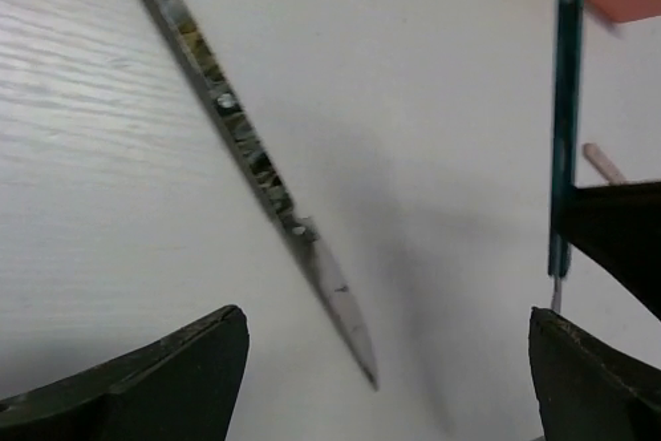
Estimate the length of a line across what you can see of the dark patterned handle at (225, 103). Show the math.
True size ≈ 1.4 cm
Opposite edges: (208, 113), (237, 97)
Size in the image = √((237 − 208)² + (113 − 97)²) = 33 px
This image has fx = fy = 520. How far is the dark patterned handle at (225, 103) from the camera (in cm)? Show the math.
Depth = focal length × true size / size in the image = 520 × 1.4 / 33 = 22.1 cm
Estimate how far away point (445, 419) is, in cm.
35.8
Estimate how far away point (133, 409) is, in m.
0.09
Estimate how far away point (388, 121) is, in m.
0.30
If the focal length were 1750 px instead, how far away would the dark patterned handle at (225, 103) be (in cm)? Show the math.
Depth = focal length × true size / size in the image = 1750 × 1.4 / 33 = 74.2 cm
